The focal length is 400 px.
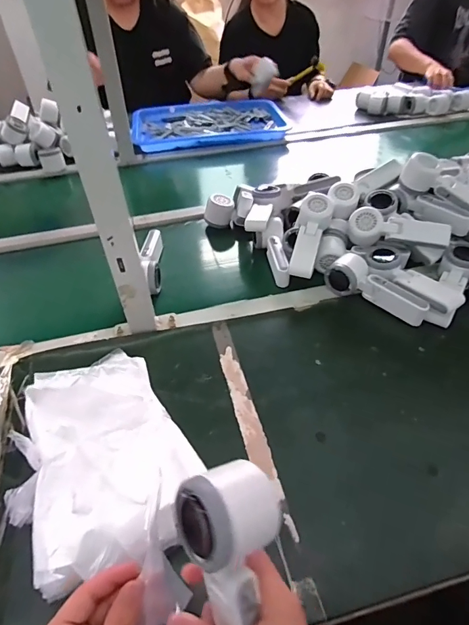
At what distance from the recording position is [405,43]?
1.433 metres

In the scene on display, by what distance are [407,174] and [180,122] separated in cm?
81.9

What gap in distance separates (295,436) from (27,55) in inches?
41.17

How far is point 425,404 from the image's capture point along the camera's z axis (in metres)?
0.534

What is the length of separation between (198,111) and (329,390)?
1.135 meters

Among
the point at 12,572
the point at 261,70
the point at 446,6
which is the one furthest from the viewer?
the point at 446,6

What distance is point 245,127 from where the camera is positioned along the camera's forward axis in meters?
1.231

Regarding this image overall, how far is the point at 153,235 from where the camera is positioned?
0.782 m

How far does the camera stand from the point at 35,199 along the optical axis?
1.859 metres

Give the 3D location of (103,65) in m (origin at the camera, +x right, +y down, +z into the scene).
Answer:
(-0.321, -0.606, 0.981)

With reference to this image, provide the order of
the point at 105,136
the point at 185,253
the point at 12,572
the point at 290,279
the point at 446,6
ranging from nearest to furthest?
the point at 12,572, the point at 290,279, the point at 185,253, the point at 105,136, the point at 446,6

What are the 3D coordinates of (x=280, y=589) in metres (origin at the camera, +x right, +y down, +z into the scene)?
(0.033, 0.203, 0.290)

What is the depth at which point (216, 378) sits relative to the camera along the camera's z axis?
0.565 m

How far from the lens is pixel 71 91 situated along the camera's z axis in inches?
39.64

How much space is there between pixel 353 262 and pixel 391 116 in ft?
2.985

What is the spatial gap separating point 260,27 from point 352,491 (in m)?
1.675

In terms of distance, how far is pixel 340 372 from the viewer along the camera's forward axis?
0.552 metres

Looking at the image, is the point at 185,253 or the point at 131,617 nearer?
the point at 131,617

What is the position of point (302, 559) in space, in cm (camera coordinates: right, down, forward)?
(6.9, 25.1, 40.3)

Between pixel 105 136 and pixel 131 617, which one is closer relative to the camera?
pixel 131 617

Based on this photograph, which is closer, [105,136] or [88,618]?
[88,618]

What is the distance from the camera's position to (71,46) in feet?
3.091

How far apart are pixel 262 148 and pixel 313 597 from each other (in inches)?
44.34
